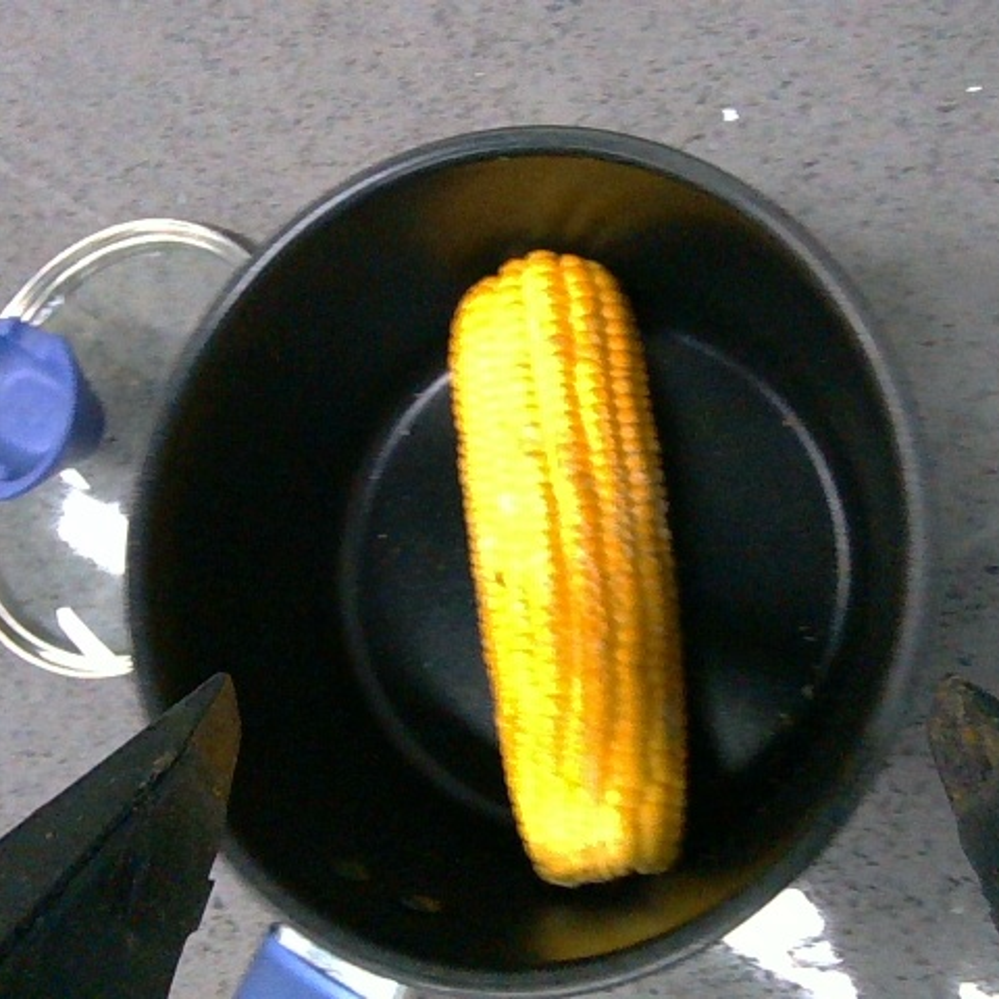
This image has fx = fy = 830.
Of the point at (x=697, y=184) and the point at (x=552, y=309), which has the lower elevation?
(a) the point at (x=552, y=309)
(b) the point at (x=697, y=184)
(a) the point at (x=552, y=309)
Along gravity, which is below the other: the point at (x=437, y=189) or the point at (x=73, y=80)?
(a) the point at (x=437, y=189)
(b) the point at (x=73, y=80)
(b) the point at (x=73, y=80)
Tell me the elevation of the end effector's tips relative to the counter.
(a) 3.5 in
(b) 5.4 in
(b) 5.4 in
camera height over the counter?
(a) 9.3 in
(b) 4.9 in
(a) 9.3 in
